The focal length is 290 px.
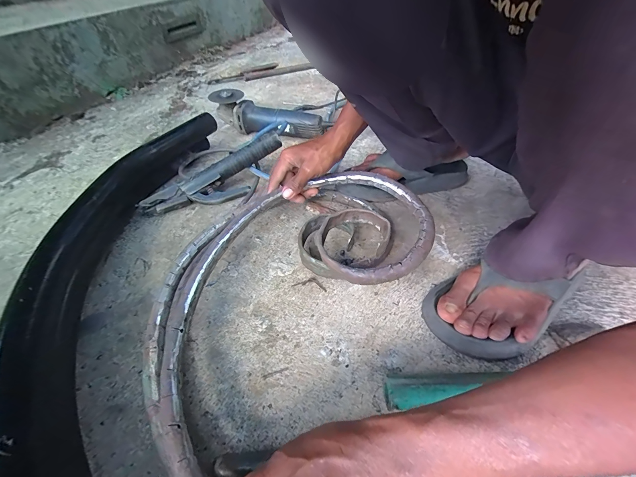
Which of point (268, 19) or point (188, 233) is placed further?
point (268, 19)

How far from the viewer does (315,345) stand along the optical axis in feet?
1.15

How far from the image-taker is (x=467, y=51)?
24.1 cm

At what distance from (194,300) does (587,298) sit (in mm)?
499

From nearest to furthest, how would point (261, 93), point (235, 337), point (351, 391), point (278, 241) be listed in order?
point (351, 391)
point (235, 337)
point (278, 241)
point (261, 93)

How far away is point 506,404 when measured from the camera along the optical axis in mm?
186

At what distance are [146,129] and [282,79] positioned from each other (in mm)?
523

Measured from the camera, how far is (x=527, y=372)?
0.20m

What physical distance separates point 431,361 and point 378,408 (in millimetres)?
81

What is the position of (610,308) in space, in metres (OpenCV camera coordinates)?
(0.370, 0.089, 0.369)

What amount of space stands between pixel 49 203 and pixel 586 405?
0.81m

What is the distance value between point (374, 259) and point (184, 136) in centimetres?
46.5

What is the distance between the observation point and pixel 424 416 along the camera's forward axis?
0.638 ft

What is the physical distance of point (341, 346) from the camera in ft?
1.15

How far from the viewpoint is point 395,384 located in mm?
287

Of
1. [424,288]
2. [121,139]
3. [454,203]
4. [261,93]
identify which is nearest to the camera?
[424,288]

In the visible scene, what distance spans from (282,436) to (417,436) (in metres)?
0.16

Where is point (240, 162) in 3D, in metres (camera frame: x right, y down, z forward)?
(-0.148, -0.145, 0.557)

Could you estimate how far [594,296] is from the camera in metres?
0.38

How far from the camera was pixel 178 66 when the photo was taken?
1195 mm

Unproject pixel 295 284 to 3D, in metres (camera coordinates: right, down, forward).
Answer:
(-0.032, 0.065, 0.417)

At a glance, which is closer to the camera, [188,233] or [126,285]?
[126,285]

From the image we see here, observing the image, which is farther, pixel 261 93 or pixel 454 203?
pixel 261 93
